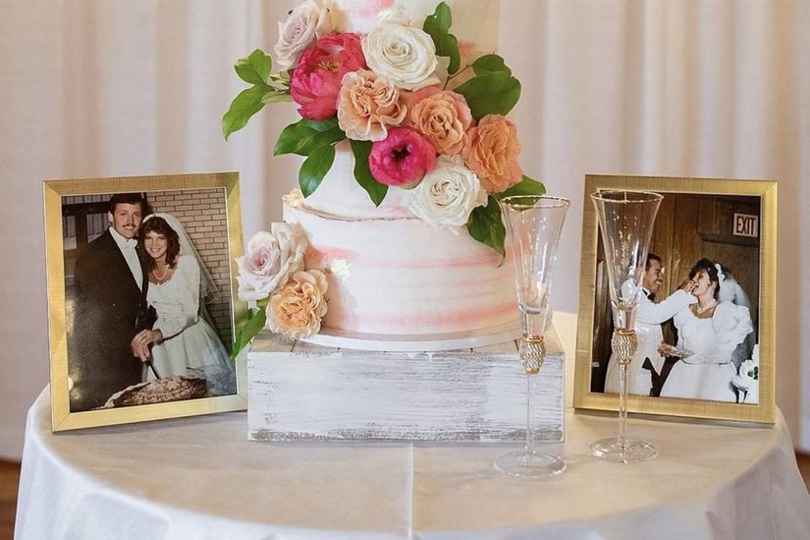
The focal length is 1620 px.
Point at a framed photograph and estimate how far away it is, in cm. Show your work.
Position in the image: (144, 297)
Edges: (137, 421), (149, 178)
Span in the image = √((149 − 137)² + (421 − 178)²) = 243 px
Actual span ≈ 27.3 cm
Distance = focal length × actual span ÷ span in the image = 1620 × 27.3 ÷ 243 = 182.0 cm
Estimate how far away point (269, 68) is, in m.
1.823
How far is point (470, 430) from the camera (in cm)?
176.4
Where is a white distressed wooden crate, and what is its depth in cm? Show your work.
Position in the image: (399, 393)
Edges: (250, 391), (561, 396)
Span in the image = √((561 − 250)² + (396 − 391)²) = 311 px
Actual span ≈ 33.9 cm
Distance = focal length × actual span ÷ span in the image = 1620 × 33.9 ÷ 311 = 176.6 cm
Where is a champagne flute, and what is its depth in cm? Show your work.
Position in the image: (532, 309)
Edges: (530, 476), (532, 195)
Span in the image = √((532 − 530)² + (476 − 195)²) = 281 px
Actual span ≈ 28.5 cm
Distance = focal length × actual span ÷ span in the image = 1620 × 28.5 ÷ 281 = 164.3 cm
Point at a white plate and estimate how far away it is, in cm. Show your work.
Position in the image: (417, 339)
Edges: (304, 341), (520, 336)
Span in the image = √((520 − 304)² + (341 − 336)²) = 216 px
Actual span ≈ 23.7 cm
Distance = focal length × actual span ÷ span in the image = 1620 × 23.7 ÷ 216 = 177.8 cm
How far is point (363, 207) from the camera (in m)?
1.786
